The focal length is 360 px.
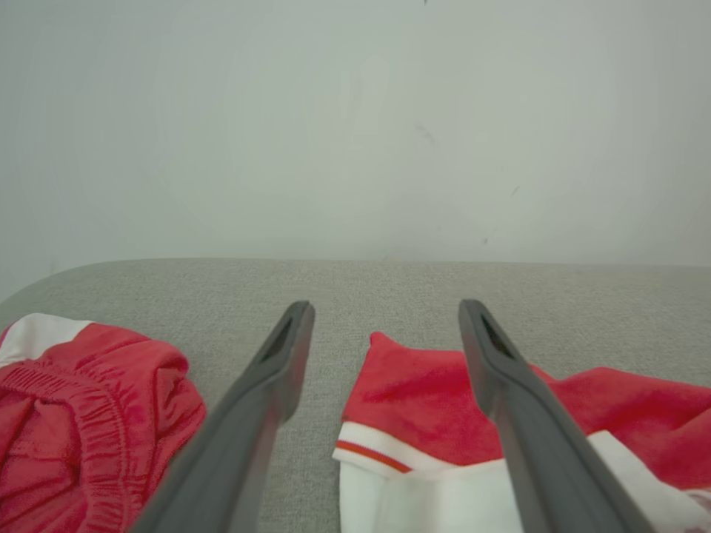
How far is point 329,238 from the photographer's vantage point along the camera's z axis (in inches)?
24.29

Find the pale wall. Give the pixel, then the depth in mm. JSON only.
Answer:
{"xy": [378, 111], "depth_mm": 514}

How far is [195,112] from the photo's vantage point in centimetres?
51.3

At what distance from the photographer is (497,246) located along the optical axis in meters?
0.634

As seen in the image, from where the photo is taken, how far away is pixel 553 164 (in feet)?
1.828

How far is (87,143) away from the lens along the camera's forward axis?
53.3 centimetres

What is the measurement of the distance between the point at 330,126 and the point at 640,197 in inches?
20.87

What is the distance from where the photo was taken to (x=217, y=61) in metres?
0.481

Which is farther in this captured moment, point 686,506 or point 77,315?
point 77,315

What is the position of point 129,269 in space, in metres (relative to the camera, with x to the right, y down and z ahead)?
(-0.219, 0.003, 0.364)

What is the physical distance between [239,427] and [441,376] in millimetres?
130

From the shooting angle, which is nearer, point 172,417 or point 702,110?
point 172,417

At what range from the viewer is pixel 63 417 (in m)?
0.164

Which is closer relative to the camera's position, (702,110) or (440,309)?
(440,309)

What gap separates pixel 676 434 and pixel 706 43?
61.0 centimetres

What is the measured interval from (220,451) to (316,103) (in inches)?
20.24

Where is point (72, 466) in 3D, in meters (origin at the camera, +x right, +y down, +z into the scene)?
(-0.119, 0.084, 0.157)

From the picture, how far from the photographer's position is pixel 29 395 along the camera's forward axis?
0.177m
